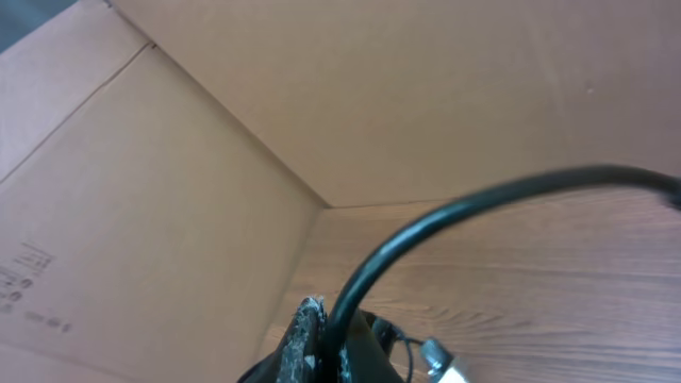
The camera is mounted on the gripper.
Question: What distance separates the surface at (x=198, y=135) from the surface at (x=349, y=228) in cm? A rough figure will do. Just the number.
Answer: 48

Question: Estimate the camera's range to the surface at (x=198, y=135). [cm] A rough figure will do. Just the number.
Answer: 87

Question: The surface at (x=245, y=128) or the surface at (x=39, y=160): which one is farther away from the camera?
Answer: surface at (x=245, y=128)

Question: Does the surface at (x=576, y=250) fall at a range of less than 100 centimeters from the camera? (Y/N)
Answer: Y.

